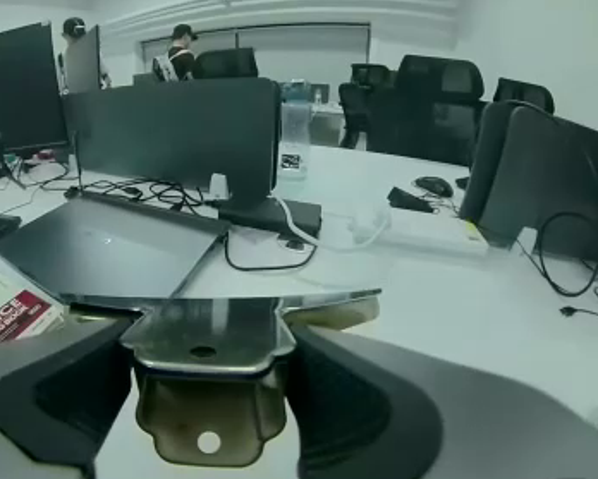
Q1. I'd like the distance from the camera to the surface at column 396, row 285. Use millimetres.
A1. about 383 mm

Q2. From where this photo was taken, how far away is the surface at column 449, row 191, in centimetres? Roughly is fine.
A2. about 70 cm

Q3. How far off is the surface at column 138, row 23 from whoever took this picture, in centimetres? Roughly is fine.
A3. about 244 cm

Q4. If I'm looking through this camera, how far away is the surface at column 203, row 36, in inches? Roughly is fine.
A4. about 116 in

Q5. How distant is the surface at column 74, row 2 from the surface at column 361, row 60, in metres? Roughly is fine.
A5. about 4.66 m

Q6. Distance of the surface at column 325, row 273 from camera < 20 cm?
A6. no

